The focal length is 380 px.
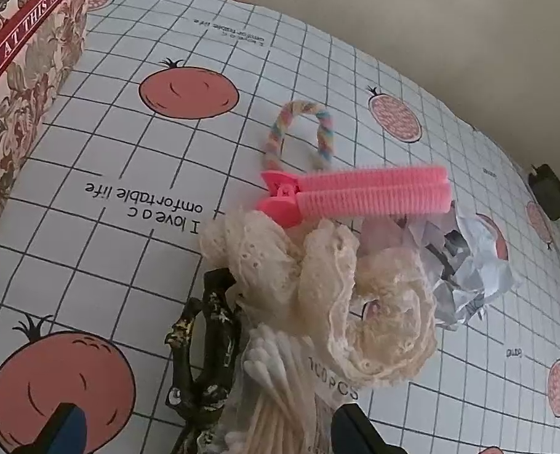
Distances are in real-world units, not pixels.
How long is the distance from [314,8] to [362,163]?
10.23 inches

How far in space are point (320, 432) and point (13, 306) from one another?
14.9 centimetres

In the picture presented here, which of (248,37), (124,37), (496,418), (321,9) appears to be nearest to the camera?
(496,418)

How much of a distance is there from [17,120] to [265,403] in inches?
7.03

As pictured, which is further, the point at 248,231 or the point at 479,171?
the point at 479,171

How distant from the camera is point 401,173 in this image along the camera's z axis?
0.620 feet

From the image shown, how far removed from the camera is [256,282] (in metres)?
0.15

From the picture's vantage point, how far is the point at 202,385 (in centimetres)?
13.7

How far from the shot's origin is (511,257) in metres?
0.34

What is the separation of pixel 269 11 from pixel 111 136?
10.29 inches

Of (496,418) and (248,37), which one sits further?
(248,37)

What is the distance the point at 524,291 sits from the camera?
327 millimetres

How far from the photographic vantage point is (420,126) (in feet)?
1.21

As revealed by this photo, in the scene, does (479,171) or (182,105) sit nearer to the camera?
(182,105)

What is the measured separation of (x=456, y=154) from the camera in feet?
1.24

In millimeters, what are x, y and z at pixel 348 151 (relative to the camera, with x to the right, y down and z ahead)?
(54, -60, 290)

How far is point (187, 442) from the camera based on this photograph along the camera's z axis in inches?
4.98

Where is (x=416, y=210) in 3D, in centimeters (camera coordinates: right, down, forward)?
(7.2, -1.1, 19.1)

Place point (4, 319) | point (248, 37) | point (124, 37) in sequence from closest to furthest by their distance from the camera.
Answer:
point (4, 319) → point (124, 37) → point (248, 37)

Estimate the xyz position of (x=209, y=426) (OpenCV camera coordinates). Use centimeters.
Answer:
(-2.6, 7.6, 12.9)

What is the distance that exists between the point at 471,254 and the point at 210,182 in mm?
153

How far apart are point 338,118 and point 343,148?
3.3 cm

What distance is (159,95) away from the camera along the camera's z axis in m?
0.24
